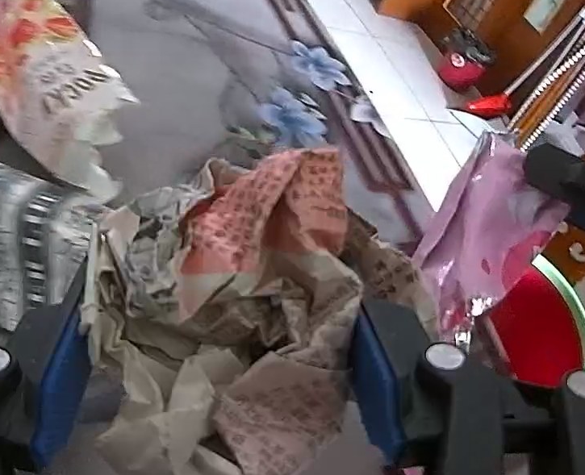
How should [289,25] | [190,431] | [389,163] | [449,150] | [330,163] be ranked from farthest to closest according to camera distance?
[449,150]
[289,25]
[389,163]
[330,163]
[190,431]

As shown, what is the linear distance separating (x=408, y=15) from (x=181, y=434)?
2.919 metres

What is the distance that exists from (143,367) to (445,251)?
139 mm

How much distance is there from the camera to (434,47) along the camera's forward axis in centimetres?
254.7

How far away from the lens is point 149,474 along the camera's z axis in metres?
0.083

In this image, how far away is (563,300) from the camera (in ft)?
1.688

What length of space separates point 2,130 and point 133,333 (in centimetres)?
21.3

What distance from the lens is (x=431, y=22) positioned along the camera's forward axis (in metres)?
2.590

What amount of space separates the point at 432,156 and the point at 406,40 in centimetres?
91.6

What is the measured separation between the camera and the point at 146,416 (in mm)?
85

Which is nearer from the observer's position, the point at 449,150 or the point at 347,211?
the point at 347,211

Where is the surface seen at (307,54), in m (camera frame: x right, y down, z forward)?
(0.015, -0.162, 0.423)

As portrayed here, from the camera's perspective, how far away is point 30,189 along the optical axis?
0.184m

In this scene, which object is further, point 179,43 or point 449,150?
point 449,150

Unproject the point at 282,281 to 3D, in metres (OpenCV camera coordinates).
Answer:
(-0.002, 0.009, 0.099)

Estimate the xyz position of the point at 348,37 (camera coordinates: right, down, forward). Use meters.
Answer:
(0.280, -0.925, 2.193)

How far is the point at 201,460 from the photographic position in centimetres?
8.4

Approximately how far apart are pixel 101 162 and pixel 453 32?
2411 millimetres

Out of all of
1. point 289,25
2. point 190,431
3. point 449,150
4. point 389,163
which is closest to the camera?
point 190,431

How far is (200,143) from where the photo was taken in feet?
1.000

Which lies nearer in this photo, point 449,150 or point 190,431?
point 190,431

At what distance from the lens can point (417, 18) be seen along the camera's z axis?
2.638 meters
